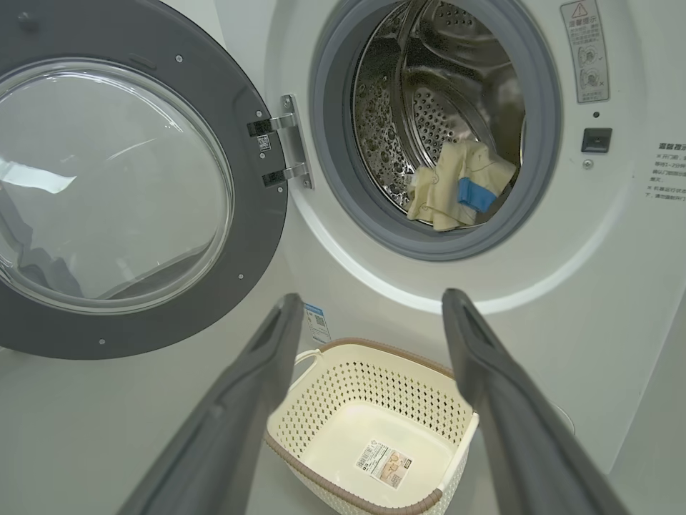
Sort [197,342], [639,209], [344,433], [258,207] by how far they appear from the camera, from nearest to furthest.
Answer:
[639,209] < [258,207] < [344,433] < [197,342]

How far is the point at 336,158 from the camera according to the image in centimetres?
50.3

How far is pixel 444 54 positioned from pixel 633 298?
52.6cm

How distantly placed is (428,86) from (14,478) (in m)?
1.060

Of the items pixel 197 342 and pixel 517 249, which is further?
pixel 197 342

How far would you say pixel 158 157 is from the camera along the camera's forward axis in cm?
41.1

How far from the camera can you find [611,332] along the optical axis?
33.3 centimetres

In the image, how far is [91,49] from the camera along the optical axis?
0.362 m

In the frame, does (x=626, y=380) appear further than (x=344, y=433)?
No

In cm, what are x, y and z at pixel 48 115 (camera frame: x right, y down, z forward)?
(-29.1, -14.0, 35.8)

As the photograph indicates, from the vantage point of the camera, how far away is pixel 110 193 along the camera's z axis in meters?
0.398

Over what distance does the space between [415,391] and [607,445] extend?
0.861ft

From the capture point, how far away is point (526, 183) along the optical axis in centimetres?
33.6

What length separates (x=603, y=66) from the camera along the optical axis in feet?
0.834

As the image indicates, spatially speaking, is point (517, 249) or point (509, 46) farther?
point (517, 249)

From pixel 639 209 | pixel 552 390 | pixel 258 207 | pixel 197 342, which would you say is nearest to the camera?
pixel 639 209

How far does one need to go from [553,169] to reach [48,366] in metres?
1.207

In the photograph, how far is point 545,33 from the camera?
27.0cm

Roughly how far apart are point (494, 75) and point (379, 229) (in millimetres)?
377

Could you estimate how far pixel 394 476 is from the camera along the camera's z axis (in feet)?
1.685

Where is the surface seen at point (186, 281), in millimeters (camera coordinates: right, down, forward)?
(-188, 29, 435)

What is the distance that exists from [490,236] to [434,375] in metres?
0.239

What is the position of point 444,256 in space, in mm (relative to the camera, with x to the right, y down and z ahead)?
(133, -1, 455)
